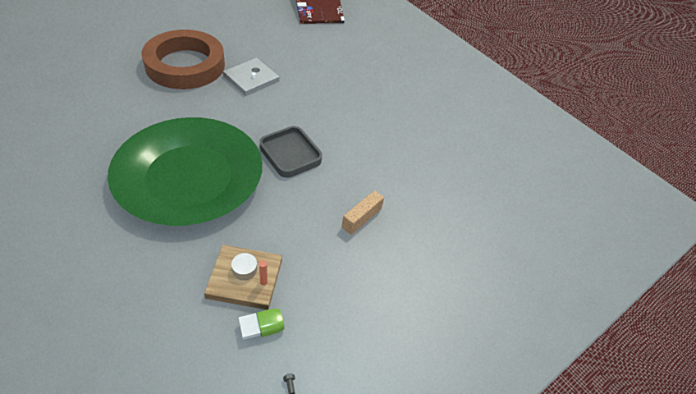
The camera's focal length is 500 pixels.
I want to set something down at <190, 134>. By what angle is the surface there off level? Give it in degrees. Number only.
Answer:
22
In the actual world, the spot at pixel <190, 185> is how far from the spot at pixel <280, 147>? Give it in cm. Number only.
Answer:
12.6
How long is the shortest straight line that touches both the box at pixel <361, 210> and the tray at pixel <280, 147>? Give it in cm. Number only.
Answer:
8.6
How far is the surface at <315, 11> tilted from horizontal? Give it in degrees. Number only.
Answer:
12
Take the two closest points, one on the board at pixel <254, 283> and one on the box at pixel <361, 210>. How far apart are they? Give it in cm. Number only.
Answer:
8.1
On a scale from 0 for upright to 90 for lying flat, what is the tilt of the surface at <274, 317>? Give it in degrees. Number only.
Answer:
86
